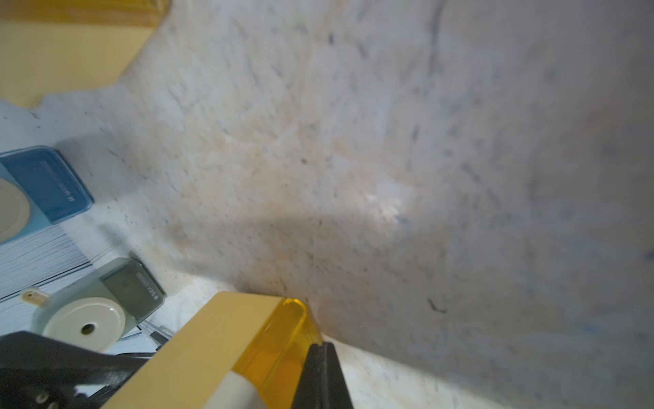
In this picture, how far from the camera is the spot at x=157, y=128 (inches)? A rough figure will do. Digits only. 3
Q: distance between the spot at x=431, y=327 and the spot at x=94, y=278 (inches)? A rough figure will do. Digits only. 11
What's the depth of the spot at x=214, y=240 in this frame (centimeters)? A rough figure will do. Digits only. 11
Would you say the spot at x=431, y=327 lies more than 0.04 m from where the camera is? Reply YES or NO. YES
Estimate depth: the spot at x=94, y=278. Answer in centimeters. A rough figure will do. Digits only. 21
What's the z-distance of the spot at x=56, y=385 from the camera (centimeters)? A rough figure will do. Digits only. 11
